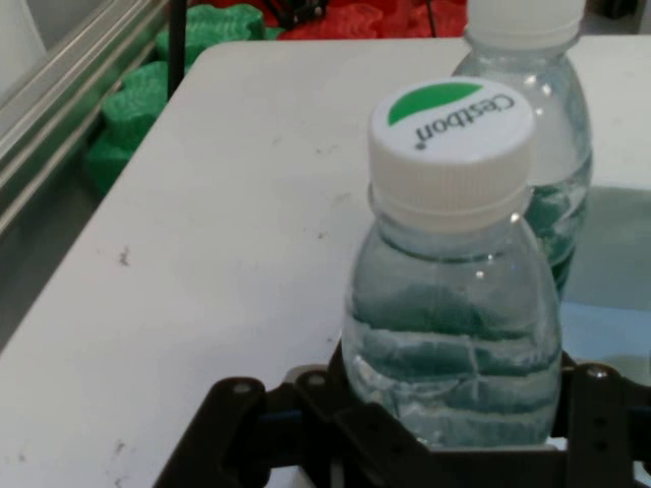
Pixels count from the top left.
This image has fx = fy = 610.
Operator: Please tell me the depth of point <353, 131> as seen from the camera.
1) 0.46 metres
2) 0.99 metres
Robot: 1)
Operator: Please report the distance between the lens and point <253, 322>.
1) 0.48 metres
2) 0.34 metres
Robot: 2)
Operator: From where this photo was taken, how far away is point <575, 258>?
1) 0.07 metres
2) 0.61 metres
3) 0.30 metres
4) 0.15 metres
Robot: 3)
